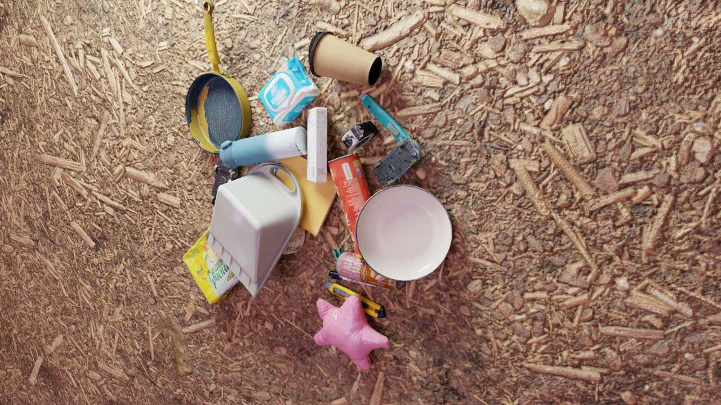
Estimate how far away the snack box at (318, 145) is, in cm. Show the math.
Edges: (317, 106), (317, 183)
Physical span across the view ≈ 16.4 cm
Span in pixels = 183 − 106 = 77 px
Focal length ≈ 520 px
Distance from the camera = focal length × physical span ÷ span in pixels = 520 × 16.4 ÷ 77 = 110.8 cm
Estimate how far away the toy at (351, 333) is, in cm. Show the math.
Edges: (313, 339), (388, 339)
Physical span across the view ≈ 16.9 cm
Span in pixels = 388 − 313 = 75 px
Distance from the camera = focal length × physical span ÷ span in pixels = 520 × 16.9 ÷ 75 = 117.2 cm
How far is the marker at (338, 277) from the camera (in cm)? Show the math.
Edges: (330, 270), (375, 286)
Physical span across the view ≈ 10.7 cm
Span in pixels = √((375 − 330)² + (286 − 270)²) = 48 px
Distance from the camera = focal length × physical span ÷ span in pixels = 520 × 10.7 ÷ 48 = 115.9 cm
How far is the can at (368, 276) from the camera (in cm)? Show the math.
Edges: (335, 261), (404, 285)
Physical span across the view ≈ 15.7 cm
Span in pixels = √((404 − 335)² + (285 − 261)²) = 73 px
Distance from the camera = focal length × physical span ÷ span in pixels = 520 × 15.7 ÷ 73 = 111.8 cm
